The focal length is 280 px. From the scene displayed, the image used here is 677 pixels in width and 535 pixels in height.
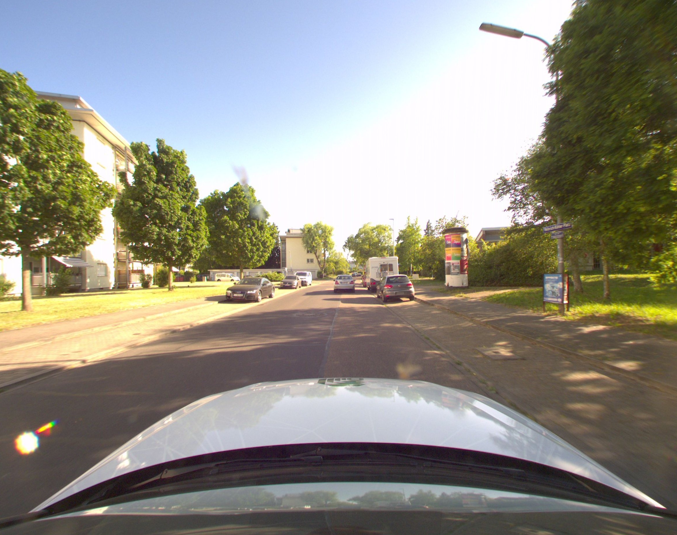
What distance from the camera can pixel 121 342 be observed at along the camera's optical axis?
675cm

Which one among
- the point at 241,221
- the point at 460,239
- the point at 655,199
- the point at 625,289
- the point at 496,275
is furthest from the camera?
the point at 241,221

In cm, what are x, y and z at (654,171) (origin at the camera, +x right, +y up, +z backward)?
(558, 167, -503)

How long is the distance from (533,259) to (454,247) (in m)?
5.52

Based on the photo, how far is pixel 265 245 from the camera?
3214 cm

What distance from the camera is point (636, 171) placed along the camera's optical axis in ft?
18.0

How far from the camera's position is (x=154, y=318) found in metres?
10.2

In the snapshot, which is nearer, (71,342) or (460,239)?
(71,342)

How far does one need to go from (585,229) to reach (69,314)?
50.8 feet

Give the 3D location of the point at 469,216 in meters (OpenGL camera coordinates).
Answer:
(19.66, 7.56, -42.59)

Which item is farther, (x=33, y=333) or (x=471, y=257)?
(x=471, y=257)

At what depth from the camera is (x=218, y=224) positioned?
3008cm

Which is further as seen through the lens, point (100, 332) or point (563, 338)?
point (100, 332)

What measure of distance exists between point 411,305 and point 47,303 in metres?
17.9

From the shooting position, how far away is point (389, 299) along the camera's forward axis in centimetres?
1527

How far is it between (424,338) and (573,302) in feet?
23.0

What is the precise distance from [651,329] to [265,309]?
12.2 meters

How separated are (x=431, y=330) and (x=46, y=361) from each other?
27.8ft

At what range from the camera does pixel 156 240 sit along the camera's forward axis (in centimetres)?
1956

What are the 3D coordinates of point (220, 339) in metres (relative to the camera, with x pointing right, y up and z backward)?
(-2.87, -1.72, -6.80)

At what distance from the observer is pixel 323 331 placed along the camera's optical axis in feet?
24.6

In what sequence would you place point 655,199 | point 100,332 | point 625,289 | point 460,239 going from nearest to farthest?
point 655,199 → point 100,332 → point 625,289 → point 460,239

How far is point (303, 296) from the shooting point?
20.1 meters
